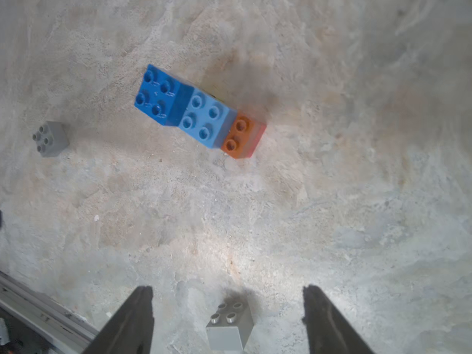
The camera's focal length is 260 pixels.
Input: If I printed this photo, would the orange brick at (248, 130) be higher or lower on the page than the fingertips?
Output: Higher.
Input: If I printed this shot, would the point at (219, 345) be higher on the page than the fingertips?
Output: No.
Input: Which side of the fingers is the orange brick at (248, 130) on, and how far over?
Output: 0.016 meters right.
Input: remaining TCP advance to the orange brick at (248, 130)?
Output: 0.125 meters.
